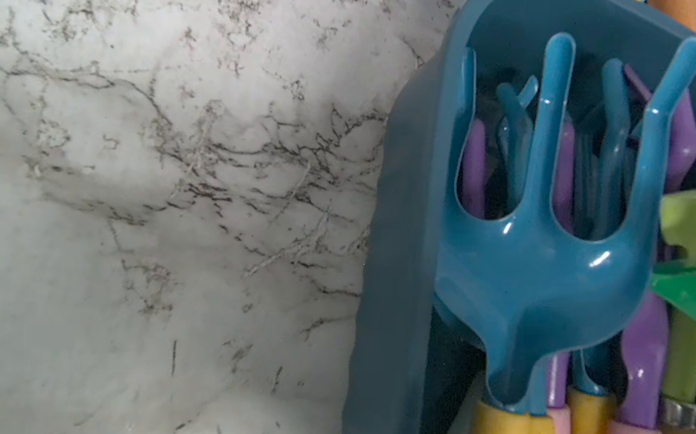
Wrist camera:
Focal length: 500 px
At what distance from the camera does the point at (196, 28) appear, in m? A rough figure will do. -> 0.17 m
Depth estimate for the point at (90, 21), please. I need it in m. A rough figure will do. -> 0.16 m
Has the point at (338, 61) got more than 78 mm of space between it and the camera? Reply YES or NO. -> YES
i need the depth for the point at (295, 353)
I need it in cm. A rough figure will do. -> 18 cm
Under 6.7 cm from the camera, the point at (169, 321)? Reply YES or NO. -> NO
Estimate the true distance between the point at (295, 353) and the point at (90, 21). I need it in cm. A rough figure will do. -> 12 cm
